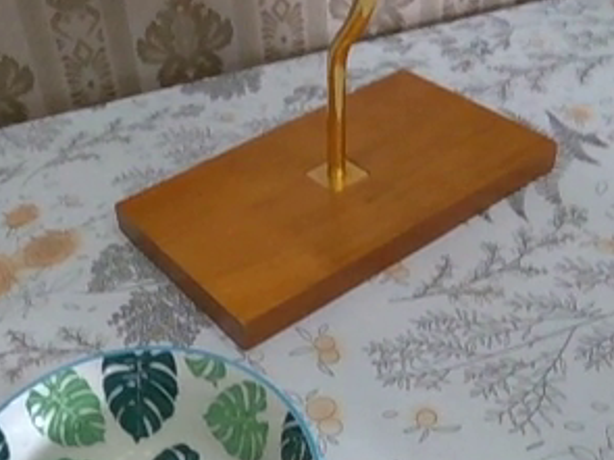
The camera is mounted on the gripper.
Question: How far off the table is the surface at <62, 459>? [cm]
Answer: 2.9 centimeters

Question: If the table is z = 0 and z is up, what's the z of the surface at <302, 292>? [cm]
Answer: 1.6 centimeters

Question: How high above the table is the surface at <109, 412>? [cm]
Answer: 3.7 centimeters

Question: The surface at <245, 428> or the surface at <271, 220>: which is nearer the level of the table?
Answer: the surface at <271, 220>

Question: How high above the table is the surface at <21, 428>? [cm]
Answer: 4.8 centimeters

